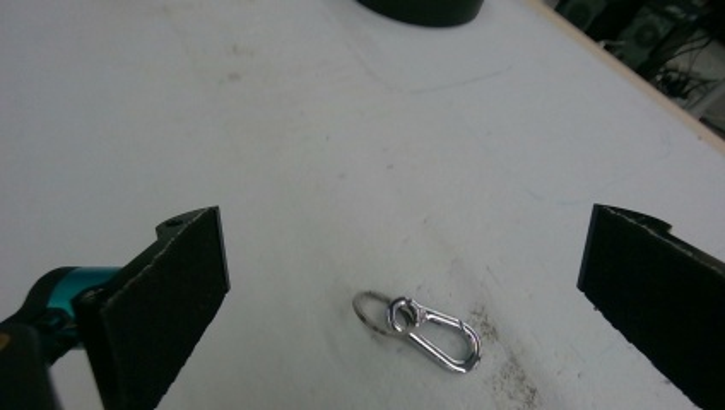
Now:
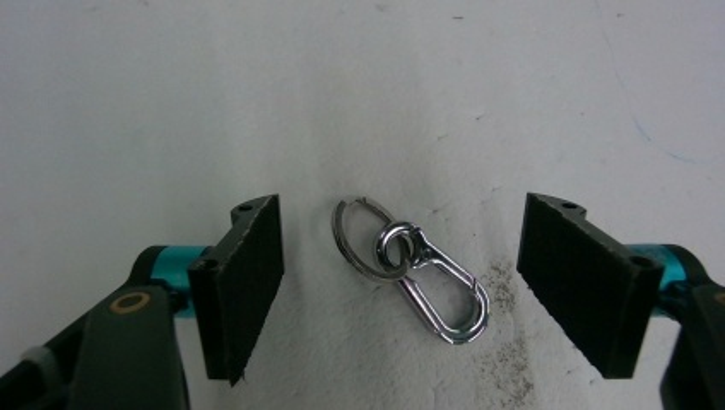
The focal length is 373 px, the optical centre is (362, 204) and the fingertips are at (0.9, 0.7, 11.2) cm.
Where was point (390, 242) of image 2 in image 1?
[395, 314]
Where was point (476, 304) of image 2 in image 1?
[470, 342]
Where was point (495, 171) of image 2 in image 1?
[448, 250]
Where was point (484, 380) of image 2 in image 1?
[499, 395]
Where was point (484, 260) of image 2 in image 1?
[464, 309]
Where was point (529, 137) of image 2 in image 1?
[462, 222]
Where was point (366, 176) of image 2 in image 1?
[366, 278]
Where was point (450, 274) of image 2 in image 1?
[443, 323]
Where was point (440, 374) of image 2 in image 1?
[465, 400]
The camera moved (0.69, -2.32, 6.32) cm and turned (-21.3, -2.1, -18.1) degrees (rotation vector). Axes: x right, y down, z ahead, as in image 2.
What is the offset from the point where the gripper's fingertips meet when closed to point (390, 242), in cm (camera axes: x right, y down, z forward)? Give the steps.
Match in image 1: (395, 314)
Lens distortion: small
Without the rotation = (395, 314) rotated by (21.3, 2.1, 18.1) degrees = (394, 181)
Shift in y = 181 - 242 = -61 px
Pixels from centre = 181 - 204 = -23 px
Depth = (focal length × move down - pixels from centre × move ahead) / shift = (373 × (-2.32) - (-23) × 6.32) / (-61) = (-865.36 - (-145.36)) / (-61) = -720 / (-61) = 11.8 cm
Right of the camera = (x - centre x) × depth / focal length = (390 - 362) × 11.8 / 373 = 0.9 cm
Down from the camera = (y - centre y) × depth / focal length = (242 - 204) × 11.8 / 373 = 1.2 cm
From the fingertips = (right, down, depth) - fingertips = (0.9, 1.2, 11.8) - (0.9, 0.7, 11.2) = (0.0, 0.5, 0.6) cm
Between the fingers? yes
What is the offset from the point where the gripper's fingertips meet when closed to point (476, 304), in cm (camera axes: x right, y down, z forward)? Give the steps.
Match in image 1: (470, 342)
Lens distortion: small
Without the rotation = (470, 342) rotated by (21.3, 2.1, 18.1) degrees = (452, 227)
Shift in y = 227 - 304 = -77 px
Pixels from centre = 227 - 204 = 23 px
Depth = (focal length × move down - pixels from centre × move ahead) / shift = (373 × (-2.32) - 23 × 6.32) / (-77) = (-865.36 - 145.36) / (-77) = -1010.72 / (-77) = 13.1 cm
Right of the camera = (x - centre x) × depth / focal length = (476 - 362) × 13.1 / 373 = 4.0 cm
Down from the camera = (y - centre y) × depth / focal length = (304 - 204) × 13.1 / 373 = 3.5 cm
From the fingertips = (right, down, depth) - fingertips = (4.0, 3.5, 13.1) - (0.9, 0.7, 11.2) = (3.1, 2.8, 1.9) cm
Between the fingers? no
